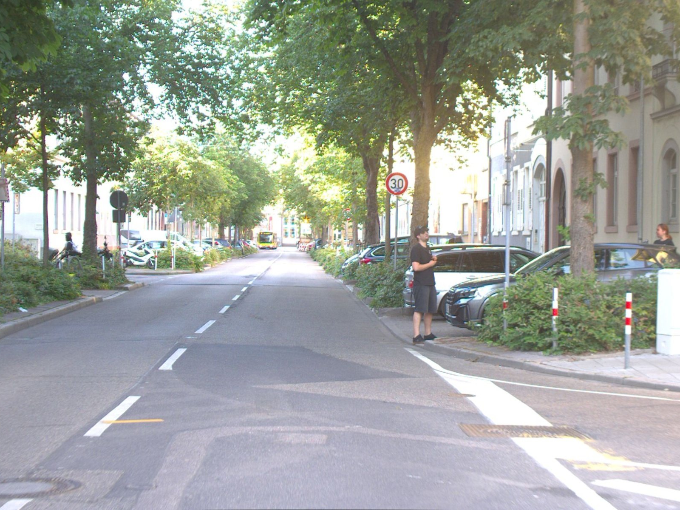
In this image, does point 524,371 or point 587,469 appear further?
point 524,371

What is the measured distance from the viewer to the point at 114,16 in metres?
33.1

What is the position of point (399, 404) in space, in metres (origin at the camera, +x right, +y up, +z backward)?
(0.58, -1.45, -14.27)

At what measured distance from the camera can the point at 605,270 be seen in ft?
68.7

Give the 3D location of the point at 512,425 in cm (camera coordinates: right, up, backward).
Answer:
(152, -149, -1285)

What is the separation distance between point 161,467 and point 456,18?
2260 cm

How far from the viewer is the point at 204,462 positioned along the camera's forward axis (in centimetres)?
1026

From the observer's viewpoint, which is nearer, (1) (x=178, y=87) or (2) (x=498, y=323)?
(2) (x=498, y=323)

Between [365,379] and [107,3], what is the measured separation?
19.6 metres

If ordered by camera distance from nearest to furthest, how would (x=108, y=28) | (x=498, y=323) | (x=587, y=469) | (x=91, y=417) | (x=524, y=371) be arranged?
(x=587, y=469) < (x=91, y=417) < (x=524, y=371) < (x=498, y=323) < (x=108, y=28)

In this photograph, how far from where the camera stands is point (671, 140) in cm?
3362

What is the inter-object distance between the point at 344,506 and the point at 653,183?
26887 millimetres

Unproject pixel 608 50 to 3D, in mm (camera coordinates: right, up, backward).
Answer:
(3699, 2797, -20136)

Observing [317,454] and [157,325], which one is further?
[157,325]

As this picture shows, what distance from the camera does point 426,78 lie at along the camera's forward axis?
37152 millimetres

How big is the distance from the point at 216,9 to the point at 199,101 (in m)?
3.96

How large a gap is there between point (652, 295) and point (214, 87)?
25246 mm

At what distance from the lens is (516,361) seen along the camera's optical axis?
63.4 ft

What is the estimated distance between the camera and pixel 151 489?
8987 millimetres

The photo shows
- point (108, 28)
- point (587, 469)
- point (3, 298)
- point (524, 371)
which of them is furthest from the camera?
point (108, 28)

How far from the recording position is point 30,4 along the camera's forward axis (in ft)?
71.3

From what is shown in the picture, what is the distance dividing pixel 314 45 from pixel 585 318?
1952 cm

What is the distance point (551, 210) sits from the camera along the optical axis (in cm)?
5135
